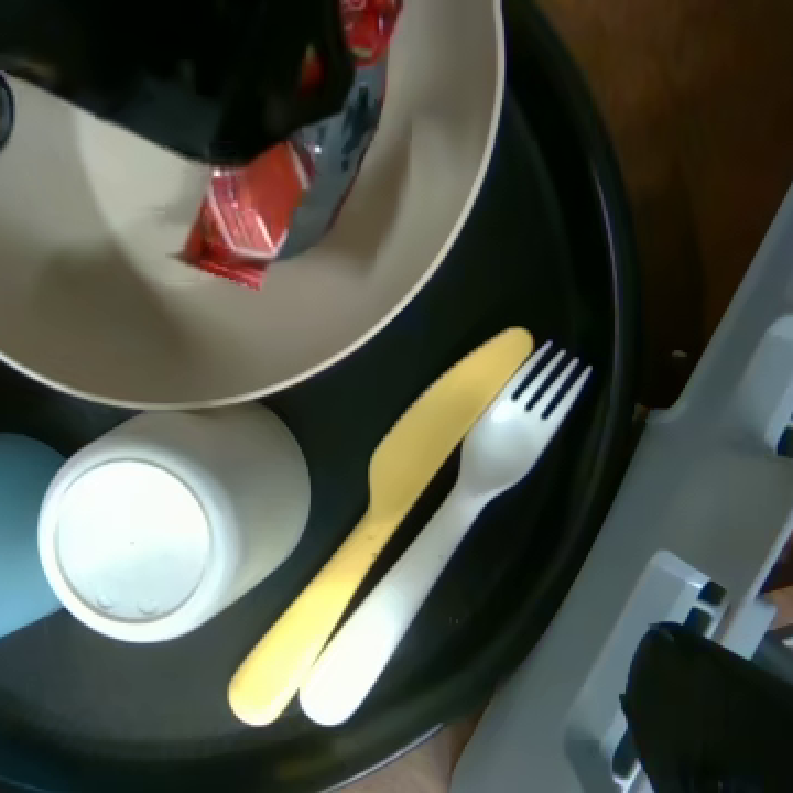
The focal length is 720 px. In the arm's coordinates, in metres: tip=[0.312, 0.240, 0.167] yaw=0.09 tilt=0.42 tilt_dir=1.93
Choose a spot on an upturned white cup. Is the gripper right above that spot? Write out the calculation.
Upturned white cup: pixel (131, 540)
Spot straight below the gripper: (358, 477)
Error right in the image ≈ -0.057 m
Error up in the image ≈ -0.007 m
Image right, in the arm's axes = (cos(yaw), sin(yaw)) = (cos(0.09), sin(0.09)) = (0.996, 0.090)
Image up, in the arm's axes = (-sin(yaw), cos(yaw)) = (-0.090, 0.996)
Move = error right × image right + error up × image up = -0.057 × (0.996, 0.090) + (-0.007) × (-0.090, 0.996) = (-0.056, -0.012) m
Target = tip + move = (0.312, 0.240) + (-0.056, -0.012) = (0.256, 0.228) m
Distance to move = √((-0.056)² + (-0.012)²) = 0.057 m
Lined up (within 0.02 m)? 0.057 ≥ 0.02, so no
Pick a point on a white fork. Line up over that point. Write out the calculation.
White fork: pixel (459, 518)
Spot straight below the gripper: (358, 477)
Error right in the image ≈ 0.036 m
Error up in the image ≈ -0.012 m
Image right, in the arm's axes = (cos(yaw), sin(yaw)) = (cos(0.09), sin(0.09)) = (0.996, 0.090)
Image up, in the arm's axes = (-sin(yaw), cos(yaw)) = (-0.090, 0.996)
Move = error right × image right + error up × image up = 0.036 × (0.996, 0.090) + (-0.012) × (-0.090, 0.996) = (0.037, -0.009) m
Target = tip + move = (0.312, 0.240) + (0.037, -0.009) = (0.349, 0.231) m
Distance to move = √(0.037² + (-0.009)²) = 0.038 m
Lined up before the move (within 0.02 m)? 0.038 ≥ 0.02, so no
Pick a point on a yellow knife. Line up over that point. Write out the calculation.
Yellow knife: pixel (371, 529)
Spot straight below the gripper: (358, 477)
Error right in the image ≈ 0.005 m
Error up in the image ≈ -0.019 m
Image right, in the arm's axes = (cos(yaw), sin(yaw)) = (cos(0.09), sin(0.09)) = (0.996, 0.090)
Image up, in the arm's axes = (-sin(yaw), cos(yaw)) = (-0.090, 0.996)
Move = error right × image right + error up × image up = 0.005 × (0.996, 0.090) + (-0.019) × (-0.090, 0.996) = (0.007, -0.018) m
Target = tip + move = (0.312, 0.240) + (0.007, -0.018) = (0.319, 0.222) m
Distance to move = √(0.007² + (-0.018)²) = 0.019 m
Lined up before the move (within 0.02 m)? 0.019 < 0.02, so yes
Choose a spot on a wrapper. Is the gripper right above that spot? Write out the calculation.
Wrapper: pixel (261, 210)
Spot straight below the gripper: (358, 477)
Error right in the image ≈ -0.025 m
Error up in the image ≈ 0.086 m
Image right, in the arm's axes = (cos(yaw), sin(yaw)) = (cos(0.09), sin(0.09)) = (0.996, 0.090)
Image up, in the arm's axes = (-sin(yaw), cos(yaw)) = (-0.090, 0.996)
Move = error right × image right + error up × image up = -0.025 × (0.996, 0.090) + 0.086 × (-0.090, 0.996) = (-0.033, 0.083) m
Target = tip + move = (0.312, 0.240) + (-0.033, 0.083) = (0.279, 0.323) m
Distance to move = √((-0.033)² + 0.083²) = 0.089 m
Lined up (within 0.02 m)? 0.089 ≥ 0.02, so no
